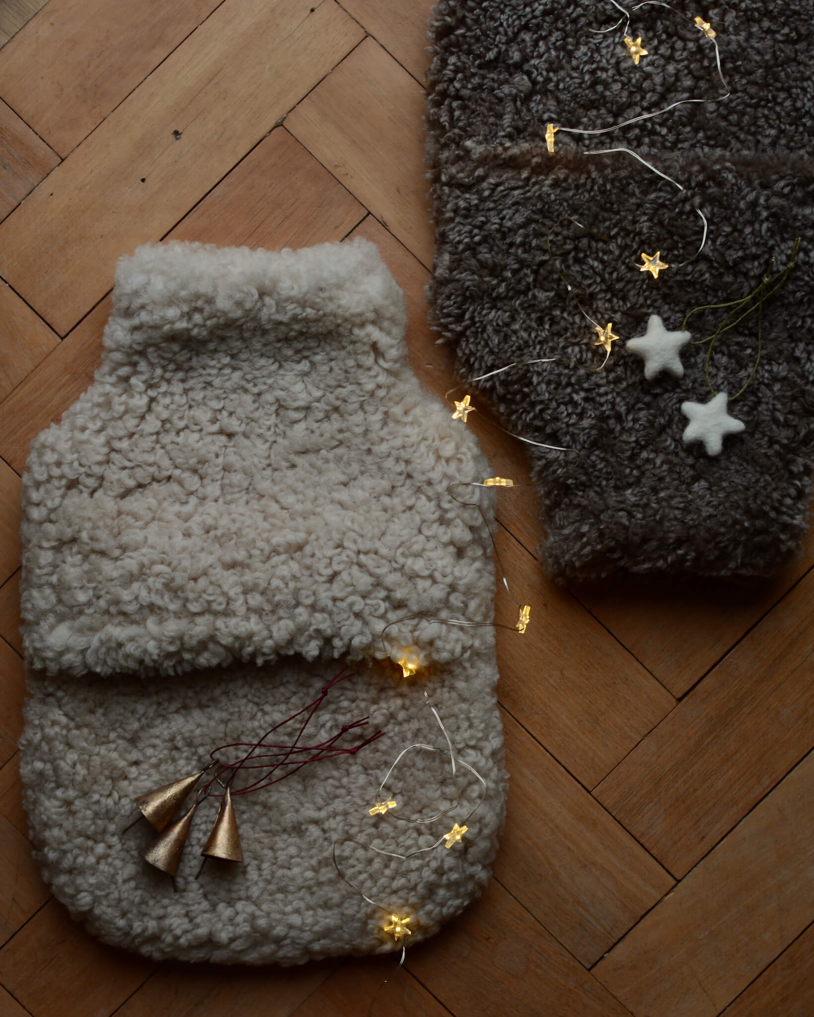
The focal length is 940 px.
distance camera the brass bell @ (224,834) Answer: 46.2 centimeters
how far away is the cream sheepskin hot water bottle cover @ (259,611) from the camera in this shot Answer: 46.4 centimeters
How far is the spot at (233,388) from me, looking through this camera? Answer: 48.3 centimeters
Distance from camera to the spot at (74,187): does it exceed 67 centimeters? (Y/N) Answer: N
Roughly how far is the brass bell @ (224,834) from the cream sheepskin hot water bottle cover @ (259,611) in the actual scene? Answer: 11.0 centimeters
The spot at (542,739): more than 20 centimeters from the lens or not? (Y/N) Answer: Y
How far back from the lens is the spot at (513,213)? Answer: 48.6 centimeters
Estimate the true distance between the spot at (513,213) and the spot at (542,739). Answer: 27.5 centimeters
